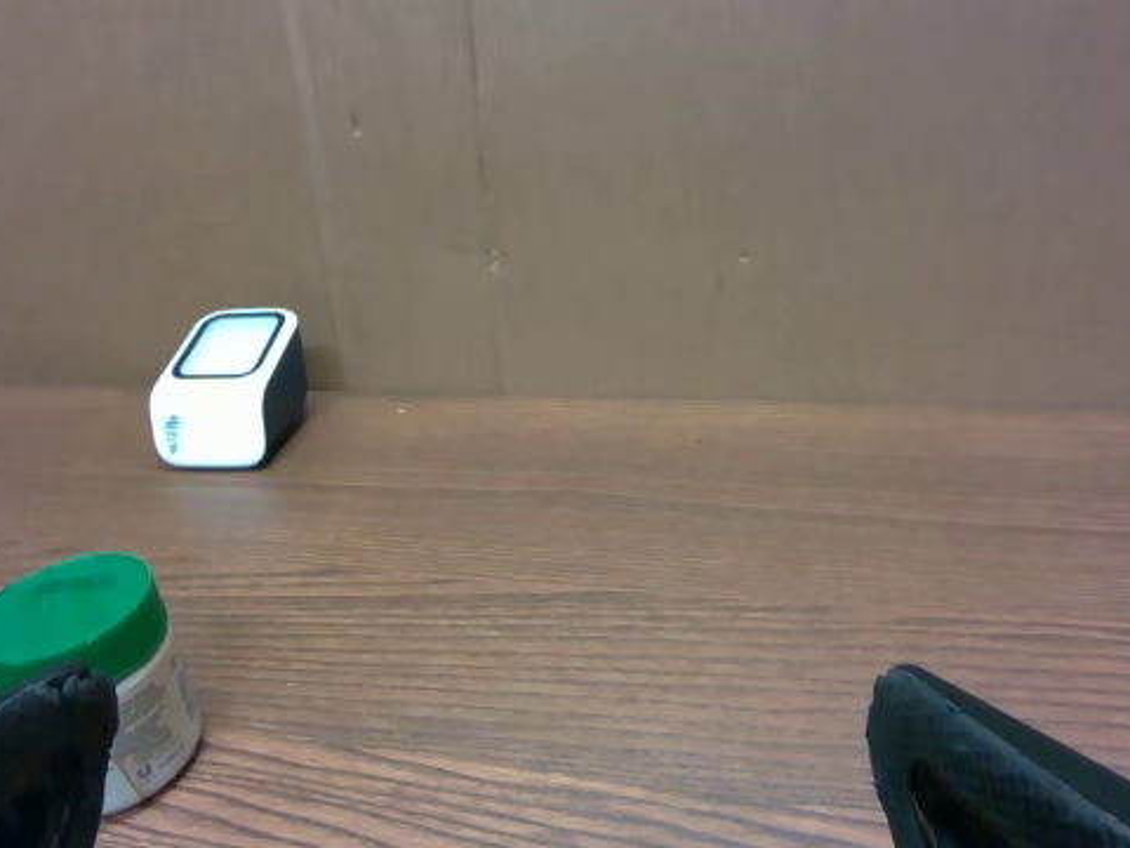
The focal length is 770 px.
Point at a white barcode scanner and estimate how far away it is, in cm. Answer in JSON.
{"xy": [234, 385], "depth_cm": 55.2}
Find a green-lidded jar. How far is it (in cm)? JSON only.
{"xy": [81, 613], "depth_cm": 28.5}
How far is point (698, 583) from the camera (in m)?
0.408
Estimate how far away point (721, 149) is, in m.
0.537
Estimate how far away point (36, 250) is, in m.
0.733
